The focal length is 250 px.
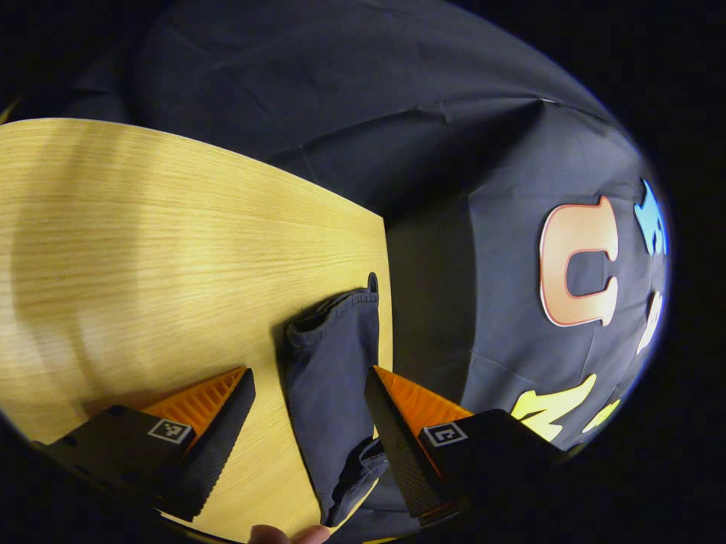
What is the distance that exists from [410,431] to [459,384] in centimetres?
49.2

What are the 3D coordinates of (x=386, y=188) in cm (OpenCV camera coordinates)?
(5.7, -20.4, 49.7)

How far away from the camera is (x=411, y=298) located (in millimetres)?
506

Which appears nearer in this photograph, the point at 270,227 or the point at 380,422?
the point at 380,422

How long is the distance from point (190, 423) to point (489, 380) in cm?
56.6

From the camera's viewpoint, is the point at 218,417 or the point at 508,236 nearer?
the point at 218,417

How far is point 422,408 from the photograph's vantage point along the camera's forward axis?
0.308 ft

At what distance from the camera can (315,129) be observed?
16.19 inches

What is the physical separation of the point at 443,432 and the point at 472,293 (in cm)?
42.3

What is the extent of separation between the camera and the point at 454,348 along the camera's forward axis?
0.47 metres

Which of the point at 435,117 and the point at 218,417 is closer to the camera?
the point at 218,417

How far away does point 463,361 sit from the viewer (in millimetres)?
463

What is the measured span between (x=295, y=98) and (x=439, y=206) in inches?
14.37

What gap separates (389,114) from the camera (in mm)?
389

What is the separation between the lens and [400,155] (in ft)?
1.52

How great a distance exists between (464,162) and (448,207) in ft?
0.40

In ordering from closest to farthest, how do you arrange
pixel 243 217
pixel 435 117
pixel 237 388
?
pixel 237 388 < pixel 243 217 < pixel 435 117

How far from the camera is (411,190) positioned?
47.9 cm

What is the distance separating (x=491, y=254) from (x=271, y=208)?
41.3 cm

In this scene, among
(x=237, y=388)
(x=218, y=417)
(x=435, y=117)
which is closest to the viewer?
(x=218, y=417)

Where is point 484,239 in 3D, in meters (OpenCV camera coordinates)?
(0.240, -0.072, 0.429)

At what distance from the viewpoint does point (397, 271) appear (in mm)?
514

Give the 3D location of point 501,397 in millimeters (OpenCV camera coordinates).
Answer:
(345, 324, 430)
